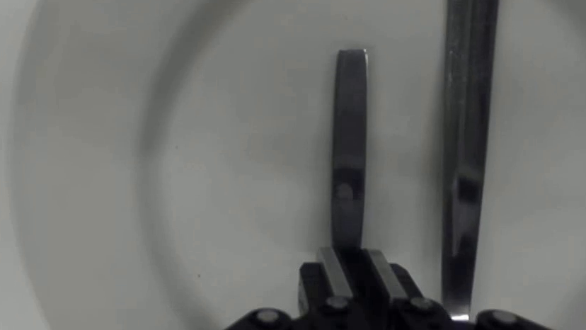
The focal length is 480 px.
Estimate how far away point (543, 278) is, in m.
0.182
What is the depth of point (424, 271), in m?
0.183
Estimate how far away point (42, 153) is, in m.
0.180
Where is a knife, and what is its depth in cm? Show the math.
Pixel: (350, 132)
Opposite edges: (346, 249), (352, 49)
Span in the image = sqrt((352 - 346)^2 + (249 - 49)^2) = 200 px
Physical span: about 7.0 cm
Distance = focal length * physical span / span in the image = 480 * 7.0 / 200 = 16.8 cm
